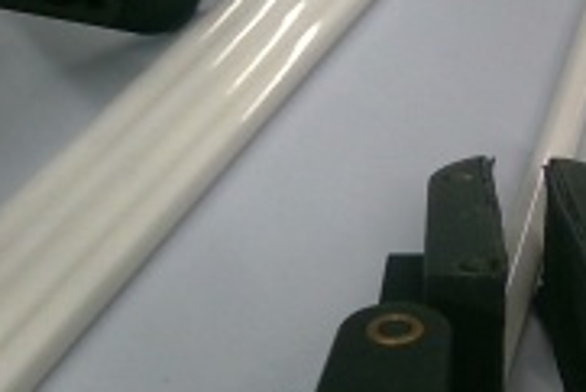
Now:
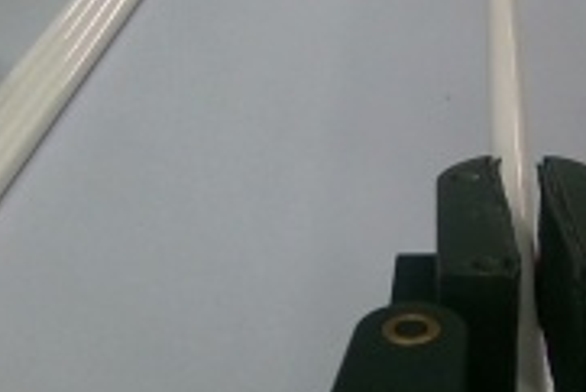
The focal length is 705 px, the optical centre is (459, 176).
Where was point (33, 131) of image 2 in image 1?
[315, 46]
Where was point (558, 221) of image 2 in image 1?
on the gripper
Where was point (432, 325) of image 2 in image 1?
on the gripper
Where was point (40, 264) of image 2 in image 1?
[319, 265]
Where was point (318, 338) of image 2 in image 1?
out of view
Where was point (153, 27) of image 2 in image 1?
out of view
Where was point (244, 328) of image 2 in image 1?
out of view
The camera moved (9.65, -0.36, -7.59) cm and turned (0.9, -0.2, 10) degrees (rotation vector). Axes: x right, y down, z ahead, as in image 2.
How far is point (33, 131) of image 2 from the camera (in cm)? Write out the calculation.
In image 1: (315, 46)
Lens distortion: small
Corrected for the turn = (315, 46) rotated by (-0.9, 0.2, -10) degrees = (299, 84)
Shift in x = 299 - 33 = 266 px
Pixels from centre = 299 - 459 = -160 px
Depth = (focal length * move right - pixels from centre * move ahead) / shift = (705 * 9.65 - (-160) * (-7.59)) / 266 = (6803.25 - 1214.4) / 266 = 5588.85 / 266 = 21.0 cm
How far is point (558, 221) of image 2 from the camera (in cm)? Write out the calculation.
In image 1: it moves with the camera, so can't triangulate
Estimated depth ≈ 8.7 cm
